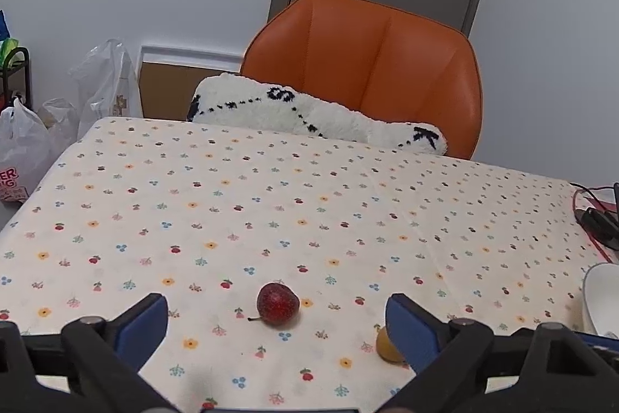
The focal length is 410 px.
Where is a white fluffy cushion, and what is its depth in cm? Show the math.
Pixel: (316, 111)
Endpoints: (194, 95), (438, 128)
Apparent span = sqrt((438 - 194)**2 + (128 - 95)**2) = 246 px
True span ~ 45.4 cm
Depth = focal length * true span / apparent span = 410 * 45.4 / 246 = 75.7 cm
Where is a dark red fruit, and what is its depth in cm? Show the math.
Pixel: (278, 303)
Endpoints: (278, 283), (278, 328)
Apparent span = 328 - 283 = 45 px
True span ~ 2.7 cm
Depth = focal length * true span / apparent span = 410 * 2.7 / 45 = 24.6 cm
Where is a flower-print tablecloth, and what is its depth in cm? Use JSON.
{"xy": [283, 210], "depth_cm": 33.8}
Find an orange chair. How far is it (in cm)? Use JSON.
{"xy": [371, 73], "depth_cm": 78.4}
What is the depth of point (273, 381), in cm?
20.1
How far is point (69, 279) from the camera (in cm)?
22.7
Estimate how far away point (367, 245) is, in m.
0.317
